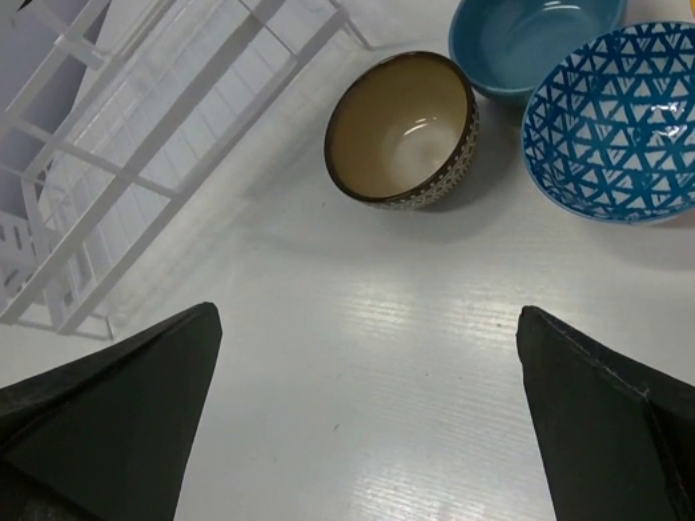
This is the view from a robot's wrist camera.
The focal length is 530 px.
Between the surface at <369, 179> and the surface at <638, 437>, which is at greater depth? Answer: The surface at <369, 179>, by depth.
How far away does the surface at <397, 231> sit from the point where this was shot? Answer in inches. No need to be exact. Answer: Looks like 16 inches.
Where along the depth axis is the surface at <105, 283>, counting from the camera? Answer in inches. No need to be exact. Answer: Depth: 20 inches.
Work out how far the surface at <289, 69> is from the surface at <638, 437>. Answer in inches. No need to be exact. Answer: I'd say 16 inches.
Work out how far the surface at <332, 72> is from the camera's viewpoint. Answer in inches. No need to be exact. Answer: Estimated at 19 inches.
